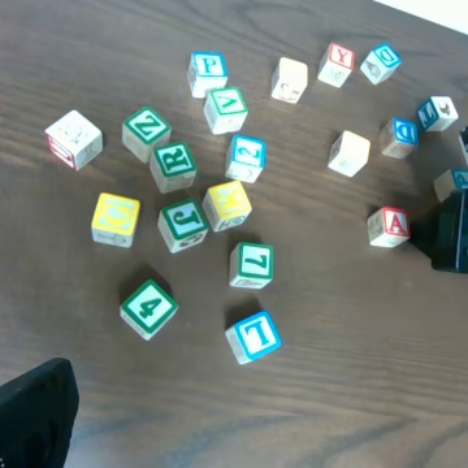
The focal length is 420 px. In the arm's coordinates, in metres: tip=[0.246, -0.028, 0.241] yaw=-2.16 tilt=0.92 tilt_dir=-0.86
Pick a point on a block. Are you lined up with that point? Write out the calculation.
Block: at (73, 135)
Spot straight below the gripper: (158, 409)
Error right in the image: about -0.093 m
Error up in the image: about 0.197 m
Image right, in the arm's axes = (cos(yaw), sin(yaw)) = (cos(-2.16), sin(-2.16)) = (-0.556, -0.831)
Image up, in the arm's axes = (-sin(yaw), cos(yaw)) = (0.831, -0.556)
Move = error right * image right + error up * image up = -0.093 * (-0.556, -0.831) + 0.197 * (0.831, -0.556) = (0.215, -0.032) m
Target = tip + move = (0.246, -0.028) + (0.215, -0.032) = (0.461, -0.060) m
Distance to move = sqrt(0.215^2 + (-0.032)^2) = 0.217 m
Lined up (within 0.02 m)? 0.217 >= 0.02, so no
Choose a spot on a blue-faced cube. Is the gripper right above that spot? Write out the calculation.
Blue-faced cube: at (209, 66)
Spot straight below the gripper: (158, 409)
Error right in the image: about 0.007 m
Error up in the image: about 0.302 m
Image right, in the arm's axes = (cos(yaw), sin(yaw)) = (cos(-2.16), sin(-2.16)) = (-0.556, -0.831)
Image up, in the arm's axes = (-sin(yaw), cos(yaw)) = (0.831, -0.556)
Move = error right * image right + error up * image up = 0.007 * (-0.556, -0.831) + 0.302 * (0.831, -0.556) = (0.247, -0.174) m
Target = tip + move = (0.246, -0.028) + (0.247, -0.174) = (0.493, -0.202) m
Distance to move = sqrt(0.247^2 + (-0.174)^2) = 0.302 m
Lined up (within 0.02 m)? 0.302 >= 0.02, so no
